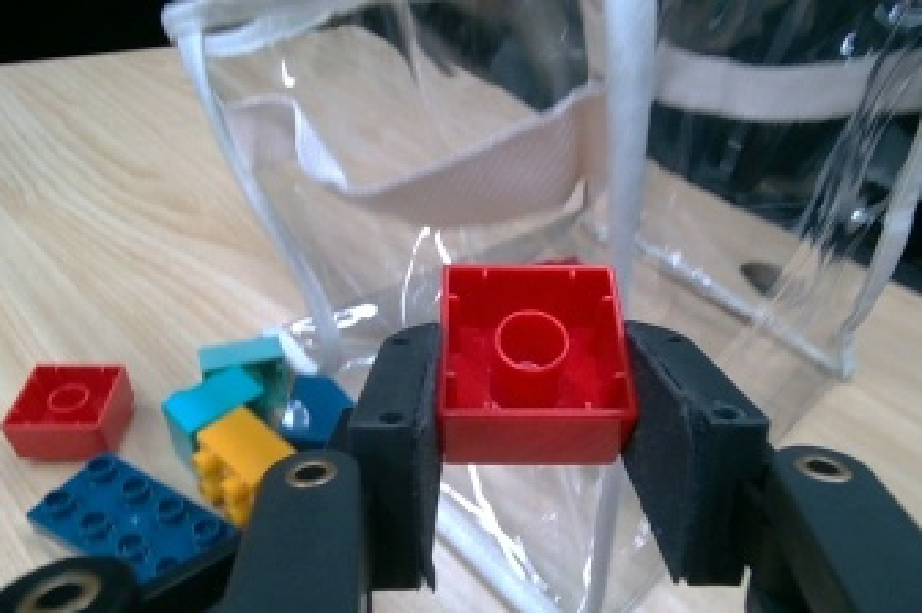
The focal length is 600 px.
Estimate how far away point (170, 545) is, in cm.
19.8
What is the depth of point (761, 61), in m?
0.276
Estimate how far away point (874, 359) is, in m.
0.355
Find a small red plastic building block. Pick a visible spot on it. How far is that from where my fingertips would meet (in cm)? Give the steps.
Where the fingertips would meet: at (530, 363), depth ≈ 11.2 cm
Small red plastic building block: at (67, 420), depth ≈ 21.8 cm
Forward = object depth - fingertip depth = 21.8 - 11.2 = 10.6 cm
Right of the fingertips ≈ -16.3 cm
Down from the fingertips ≈ 2.7 cm
Distance = √(forward² + right² + down²) = √(10.6² + (-16.3)² + 2.7²) = 19.6 cm
